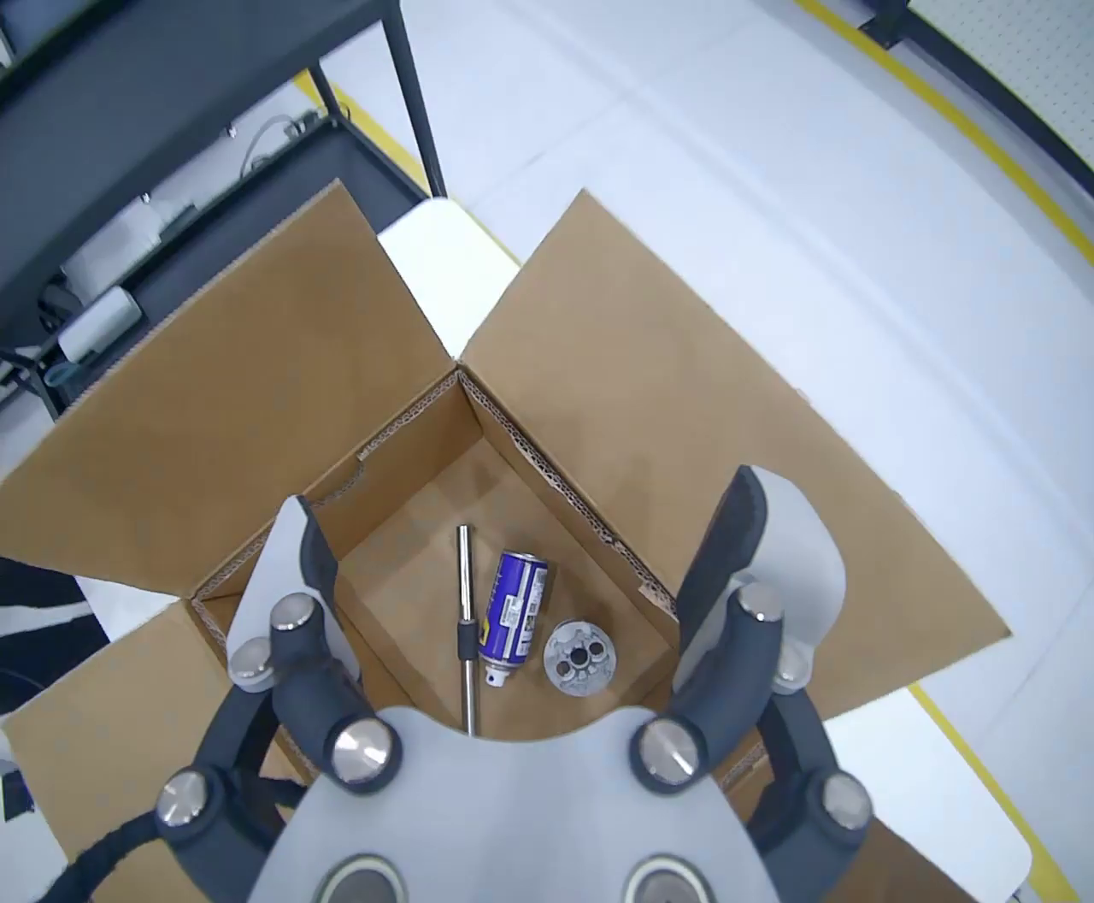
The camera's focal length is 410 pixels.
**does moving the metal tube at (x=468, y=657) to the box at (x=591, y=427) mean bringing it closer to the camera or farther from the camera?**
closer

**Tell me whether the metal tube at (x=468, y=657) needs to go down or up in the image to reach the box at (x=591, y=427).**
up

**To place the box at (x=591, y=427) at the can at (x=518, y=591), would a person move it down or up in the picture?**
down

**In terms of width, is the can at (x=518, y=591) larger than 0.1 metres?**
no

